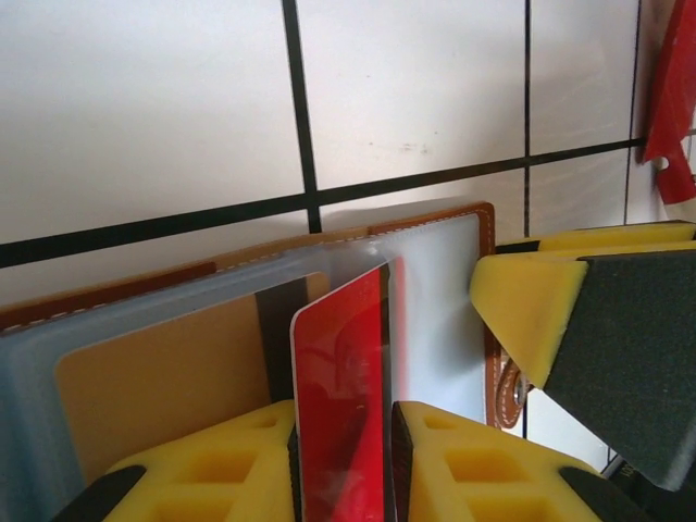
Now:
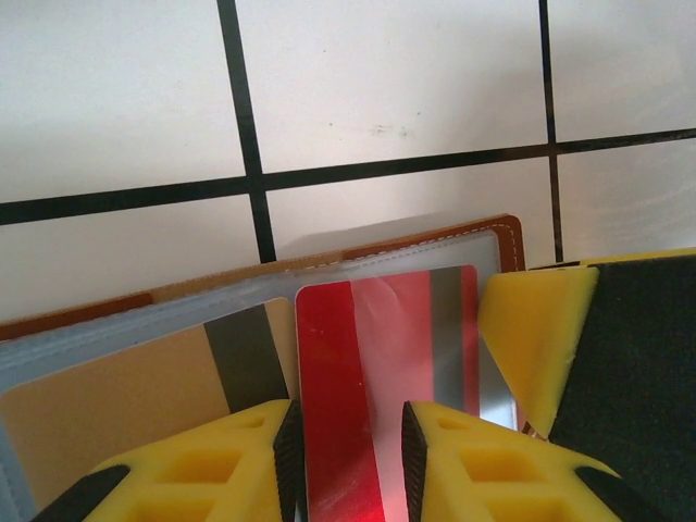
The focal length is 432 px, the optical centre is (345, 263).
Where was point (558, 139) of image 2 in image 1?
[531, 153]
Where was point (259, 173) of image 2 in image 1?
[314, 189]
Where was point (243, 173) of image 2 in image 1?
[301, 188]
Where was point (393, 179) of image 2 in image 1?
[414, 192]
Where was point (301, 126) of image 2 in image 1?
[348, 146]
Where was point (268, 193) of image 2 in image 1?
[320, 207]
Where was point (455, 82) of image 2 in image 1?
[463, 104]
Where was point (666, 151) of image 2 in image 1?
[601, 160]
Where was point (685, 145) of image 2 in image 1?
[614, 155]
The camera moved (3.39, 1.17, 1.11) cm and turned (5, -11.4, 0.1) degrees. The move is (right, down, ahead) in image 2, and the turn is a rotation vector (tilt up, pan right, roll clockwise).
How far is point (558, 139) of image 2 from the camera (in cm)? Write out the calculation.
Same point in image 1: (531, 153)
Lens distortion: small
With the camera's turn undone = (531, 153) rotated by (-5, 11.4, -0.1) degrees = (639, 182)
Disparity in x = 639 - 558 = 81 px
Pixels from centre = 639 - 345 = 294 px
Depth = (focal length * move right - pixels from centre * move ahead) / disparity = (432 * 3.39 - 294 * 1.11) / 81 = (1464.48 - 326.34) / 81 = 1138.14 / 81 = 14.1 cm
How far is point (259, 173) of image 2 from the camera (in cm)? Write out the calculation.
Same point in image 1: (314, 189)
Lens distortion: small
With the camera's turn undone = (314, 189) rotated by (-5, 11.4, -0.1) degrees = (400, 227)
Disparity in x = 400 - 259 = 141 px
Pixels from centre = 400 - 345 = 55 px
Depth = (focal length * move right - pixels from centre * move ahead) / disparity = (432 * 3.39 - 55 * 1.11) / 141 = (1464.48 - 61.05) / 141 = 1403.43 / 141 = 10.0 cm
